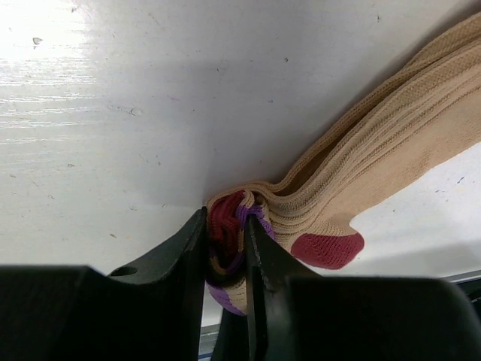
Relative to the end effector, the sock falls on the right.
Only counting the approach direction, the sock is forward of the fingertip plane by 27 millimetres.
